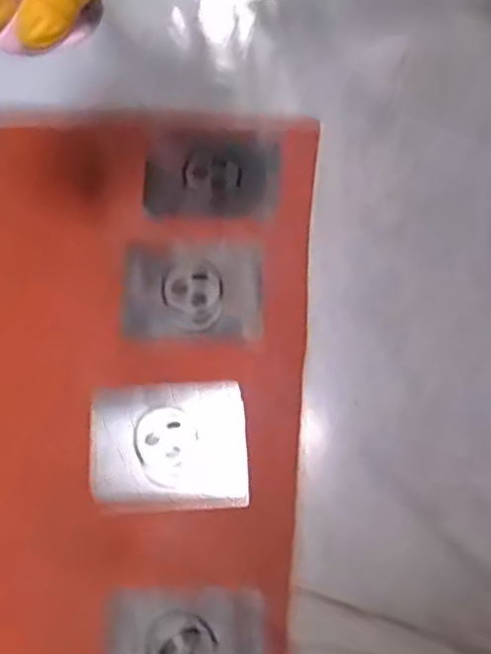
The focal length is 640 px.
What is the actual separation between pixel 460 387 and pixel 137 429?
19.3cm

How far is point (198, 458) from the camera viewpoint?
1.208ft

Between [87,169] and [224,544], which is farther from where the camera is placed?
[87,169]

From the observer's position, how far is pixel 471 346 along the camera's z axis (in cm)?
38.3

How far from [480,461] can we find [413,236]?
145mm

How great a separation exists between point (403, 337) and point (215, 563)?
174mm

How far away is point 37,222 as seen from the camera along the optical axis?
0.420 meters

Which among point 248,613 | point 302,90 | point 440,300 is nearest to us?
point 248,613

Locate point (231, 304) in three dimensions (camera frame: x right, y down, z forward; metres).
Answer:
(-0.008, -0.013, 0.391)

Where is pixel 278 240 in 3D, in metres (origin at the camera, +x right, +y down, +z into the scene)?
(0.021, -0.053, 0.402)

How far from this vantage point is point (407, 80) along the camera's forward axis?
17.64 inches

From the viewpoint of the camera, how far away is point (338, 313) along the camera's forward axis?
393 mm

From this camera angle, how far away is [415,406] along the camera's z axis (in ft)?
1.227

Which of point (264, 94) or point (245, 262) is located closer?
point (245, 262)

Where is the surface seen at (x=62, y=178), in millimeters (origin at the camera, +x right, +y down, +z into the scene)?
(-119, -96, 423)

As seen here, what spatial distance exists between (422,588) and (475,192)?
246 millimetres

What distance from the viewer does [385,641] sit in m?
0.341

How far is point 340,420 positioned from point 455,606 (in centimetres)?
12.0

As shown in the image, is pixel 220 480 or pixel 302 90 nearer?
pixel 220 480

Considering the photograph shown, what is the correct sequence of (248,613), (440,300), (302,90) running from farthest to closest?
(302,90), (440,300), (248,613)

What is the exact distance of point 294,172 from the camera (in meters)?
0.416

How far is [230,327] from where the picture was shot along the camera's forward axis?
388 millimetres

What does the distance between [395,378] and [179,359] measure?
130mm
